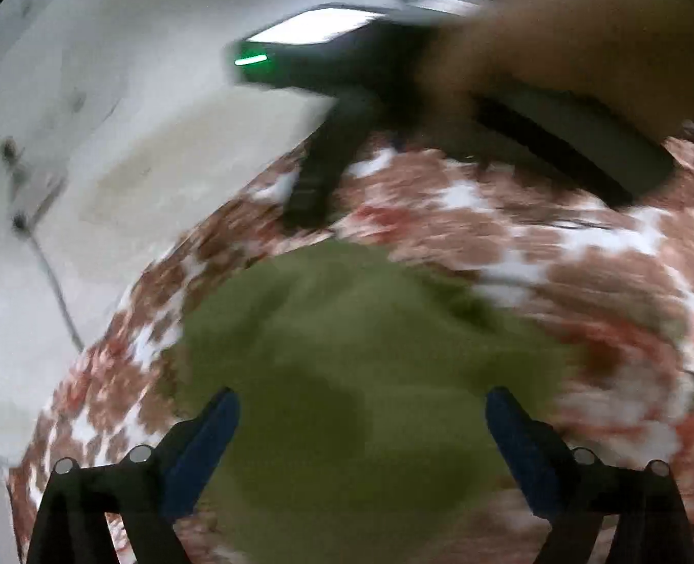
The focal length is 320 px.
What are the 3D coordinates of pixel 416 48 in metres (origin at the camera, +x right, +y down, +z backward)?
(0.022, -0.079, -0.082)

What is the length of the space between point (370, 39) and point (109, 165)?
0.761 meters

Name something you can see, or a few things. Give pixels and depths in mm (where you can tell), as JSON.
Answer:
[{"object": "floral blanket", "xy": [612, 284], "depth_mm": 268}, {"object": "green cloth", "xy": [356, 376]}, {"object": "green light", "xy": [248, 60], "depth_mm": 132}, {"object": "wall socket", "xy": [30, 197]}]

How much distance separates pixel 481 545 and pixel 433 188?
22.12 inches

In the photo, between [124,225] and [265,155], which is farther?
[265,155]

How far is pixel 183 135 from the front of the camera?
638 mm

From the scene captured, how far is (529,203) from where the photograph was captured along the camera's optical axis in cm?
44.0

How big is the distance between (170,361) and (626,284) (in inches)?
28.52

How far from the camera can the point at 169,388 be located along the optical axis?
46.8 cm

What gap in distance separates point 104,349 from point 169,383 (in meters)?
0.310

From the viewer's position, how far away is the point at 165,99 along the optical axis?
571 mm

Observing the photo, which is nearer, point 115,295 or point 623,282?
point 623,282

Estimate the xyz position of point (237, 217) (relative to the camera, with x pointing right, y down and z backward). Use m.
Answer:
(-0.254, -0.152, -0.689)

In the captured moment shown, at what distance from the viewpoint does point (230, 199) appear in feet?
2.313

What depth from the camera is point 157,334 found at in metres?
0.577

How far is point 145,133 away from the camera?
22.73 inches

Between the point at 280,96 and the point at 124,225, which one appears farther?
the point at 280,96

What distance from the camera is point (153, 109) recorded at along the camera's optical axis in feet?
1.852
